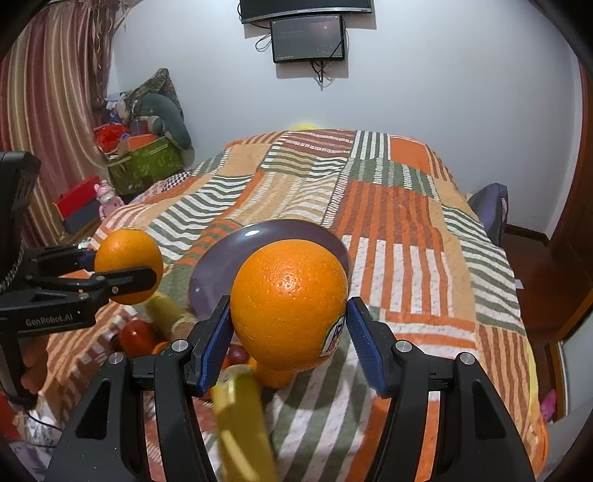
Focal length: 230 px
distance from the point at (447, 110) to the point at (145, 211)?
[A] 3012 mm
[B] 1454 mm
B
camera to the point at (447, 110) distance pls
[A] 890 mm
[B] 584 mm
A
Next: the point at (350, 305) or the point at (145, 211), which is closer to the camera?
[A] the point at (350, 305)
[B] the point at (145, 211)
A
Camera-to-point at (196, 216) range?
[A] 260 mm
[B] 156 mm
[C] 716 mm
[D] 431 mm
D
Which of the point at (357, 147) and the point at (300, 83) is the camera farther from?
[A] the point at (357, 147)
[B] the point at (300, 83)
B
Say the depth of the point at (271, 194).
[A] 993 mm
[B] 459 mm
B
